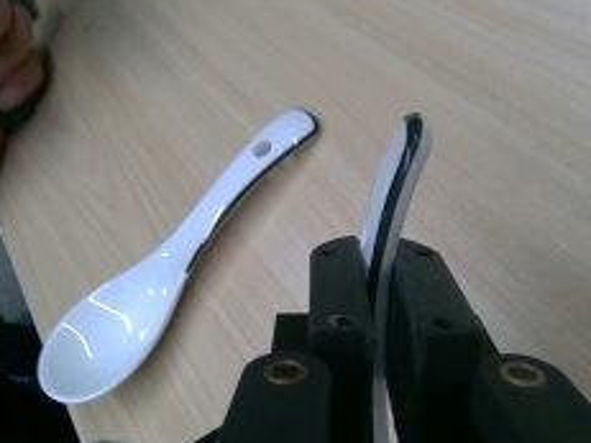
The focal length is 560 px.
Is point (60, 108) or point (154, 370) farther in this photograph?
point (60, 108)

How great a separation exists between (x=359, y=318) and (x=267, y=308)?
10.7 centimetres

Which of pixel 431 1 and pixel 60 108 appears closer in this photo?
pixel 431 1

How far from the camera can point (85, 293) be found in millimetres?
242

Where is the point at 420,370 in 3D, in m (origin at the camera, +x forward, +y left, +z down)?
(0.073, -0.017, 0.020)

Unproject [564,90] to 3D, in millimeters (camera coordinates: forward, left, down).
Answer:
(149, -73, -35)

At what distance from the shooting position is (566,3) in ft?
0.51

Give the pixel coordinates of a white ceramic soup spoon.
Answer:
(395, 195)

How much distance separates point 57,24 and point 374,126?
0.24m

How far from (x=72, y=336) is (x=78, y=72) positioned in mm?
161

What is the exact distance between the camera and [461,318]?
75 millimetres

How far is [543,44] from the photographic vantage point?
0.514 feet

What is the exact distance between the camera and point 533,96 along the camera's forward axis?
0.15 metres

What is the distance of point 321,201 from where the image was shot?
0.607 ft

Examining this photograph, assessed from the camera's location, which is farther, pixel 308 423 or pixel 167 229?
pixel 167 229

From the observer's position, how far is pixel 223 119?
0.23 m

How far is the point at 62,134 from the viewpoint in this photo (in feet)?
0.97

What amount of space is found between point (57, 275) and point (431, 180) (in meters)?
0.18
